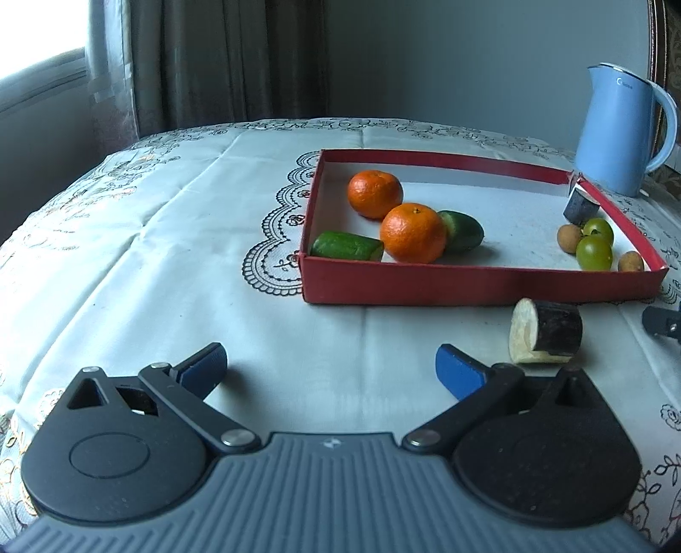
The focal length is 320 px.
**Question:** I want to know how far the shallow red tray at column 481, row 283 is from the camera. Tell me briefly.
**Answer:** Around 0.162 m.

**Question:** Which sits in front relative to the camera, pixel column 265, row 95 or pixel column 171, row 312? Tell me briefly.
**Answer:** Looks like pixel column 171, row 312.

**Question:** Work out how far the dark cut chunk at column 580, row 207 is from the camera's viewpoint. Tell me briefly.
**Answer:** 0.245 m or so.

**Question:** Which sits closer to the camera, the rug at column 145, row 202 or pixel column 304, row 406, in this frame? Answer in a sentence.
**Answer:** This photo doesn't show any rug.

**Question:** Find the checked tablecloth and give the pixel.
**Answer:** I can't see the checked tablecloth here.

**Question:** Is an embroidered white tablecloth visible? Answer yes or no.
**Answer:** Yes.

